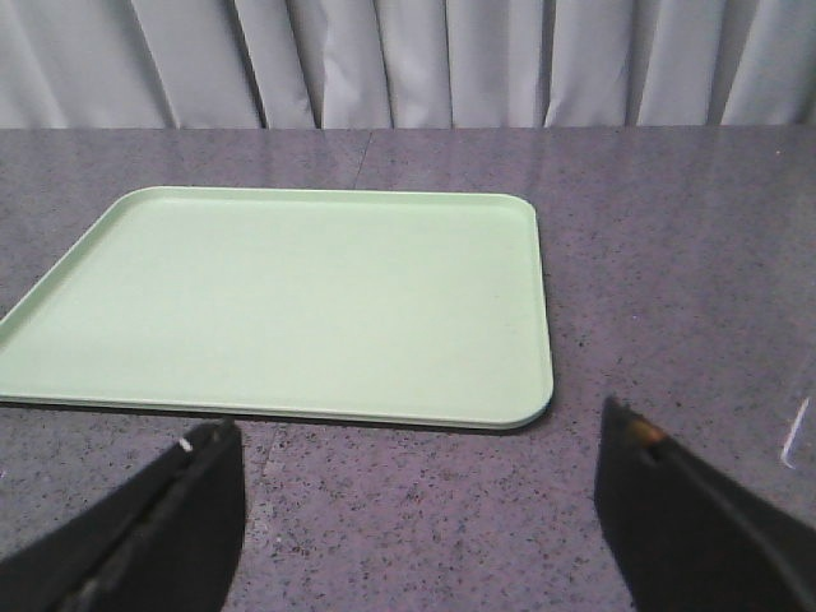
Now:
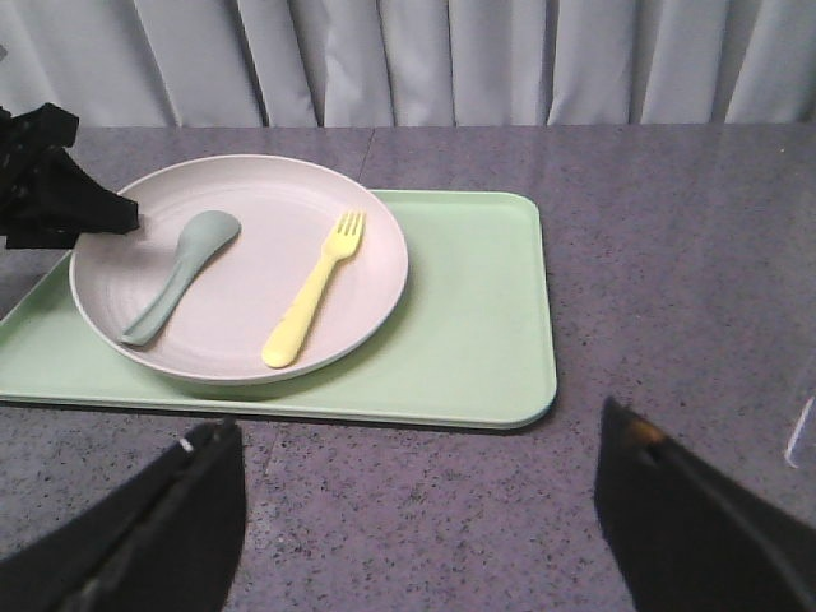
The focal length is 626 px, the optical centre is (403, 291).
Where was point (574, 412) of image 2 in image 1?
[570, 412]
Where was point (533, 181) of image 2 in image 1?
[530, 183]
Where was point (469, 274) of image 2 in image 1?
[467, 275]
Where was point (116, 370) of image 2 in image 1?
[115, 370]
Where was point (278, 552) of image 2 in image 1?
[276, 552]
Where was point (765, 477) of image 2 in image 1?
[760, 477]
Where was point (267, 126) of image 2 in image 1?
[265, 128]
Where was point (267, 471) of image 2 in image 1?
[265, 471]
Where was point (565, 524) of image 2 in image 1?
[561, 523]
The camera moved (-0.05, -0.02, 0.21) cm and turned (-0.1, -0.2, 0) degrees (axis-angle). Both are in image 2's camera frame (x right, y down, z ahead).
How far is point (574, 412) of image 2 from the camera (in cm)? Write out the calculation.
Same point in image 1: (570, 412)
Lens distortion: small
With the camera's turn undone = (570, 412) rotated by (0.1, 0.2, 0) degrees = (572, 411)
Shift in x = 572 - 574 = -2 px, too small to triangulate
Depth by eye ~ 37.0 cm
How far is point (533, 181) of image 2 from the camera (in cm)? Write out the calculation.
Same point in image 1: (530, 183)
Lens distortion: small
With the camera's turn undone = (530, 183) rotated by (0.1, 0.2, 0) degrees = (532, 182)
Shift in x = 532 - 533 = -1 px, too small to triangulate
Depth by eye ~ 60.3 cm
